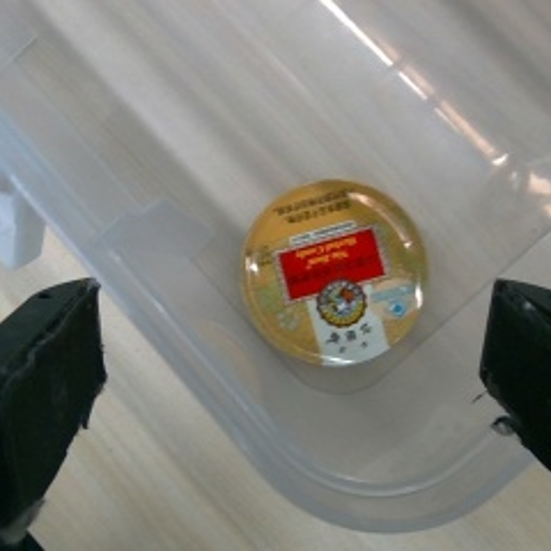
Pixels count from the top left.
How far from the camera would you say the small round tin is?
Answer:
Somewhere near 183 mm.
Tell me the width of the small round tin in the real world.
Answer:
About 66 mm.
